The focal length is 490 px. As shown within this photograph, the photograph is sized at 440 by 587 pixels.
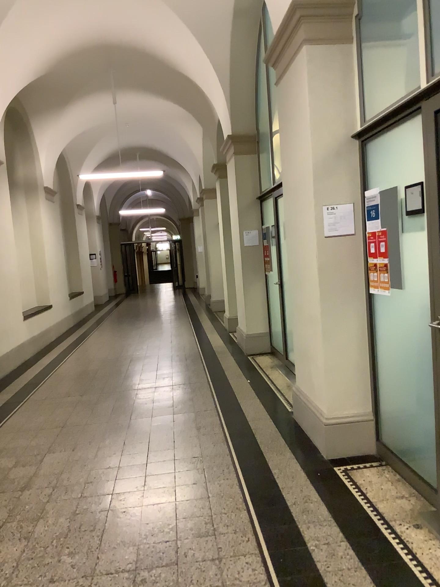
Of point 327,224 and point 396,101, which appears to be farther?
point 327,224

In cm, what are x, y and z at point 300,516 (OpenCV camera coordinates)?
(44, 124, 264)

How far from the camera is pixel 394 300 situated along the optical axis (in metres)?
3.13

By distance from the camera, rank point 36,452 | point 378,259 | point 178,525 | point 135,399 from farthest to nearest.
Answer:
point 135,399
point 36,452
point 378,259
point 178,525

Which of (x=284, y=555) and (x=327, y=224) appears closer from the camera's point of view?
(x=284, y=555)

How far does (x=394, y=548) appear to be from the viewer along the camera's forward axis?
2.31m

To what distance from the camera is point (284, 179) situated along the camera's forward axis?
3783mm

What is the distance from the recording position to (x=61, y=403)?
4.95 metres

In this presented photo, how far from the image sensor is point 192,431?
3.99 m

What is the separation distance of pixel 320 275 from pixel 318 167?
2.38 ft

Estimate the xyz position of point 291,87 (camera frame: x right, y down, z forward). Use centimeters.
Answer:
(50, -139, 338)

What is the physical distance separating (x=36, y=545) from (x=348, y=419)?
82.0 inches

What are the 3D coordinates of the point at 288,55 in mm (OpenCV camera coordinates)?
(472, -1571, 3297)

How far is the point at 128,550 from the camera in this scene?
96.6 inches

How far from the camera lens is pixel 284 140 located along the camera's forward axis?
3.64 metres

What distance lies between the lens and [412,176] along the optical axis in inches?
103

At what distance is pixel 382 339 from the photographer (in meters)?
3.41

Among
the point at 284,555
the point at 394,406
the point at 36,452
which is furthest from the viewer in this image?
the point at 36,452

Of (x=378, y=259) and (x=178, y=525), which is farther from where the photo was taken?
(x=378, y=259)

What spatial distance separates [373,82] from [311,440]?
2.56 metres

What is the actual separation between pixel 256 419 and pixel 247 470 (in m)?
0.92

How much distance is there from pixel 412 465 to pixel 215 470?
1.27m

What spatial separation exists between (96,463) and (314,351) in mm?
1760
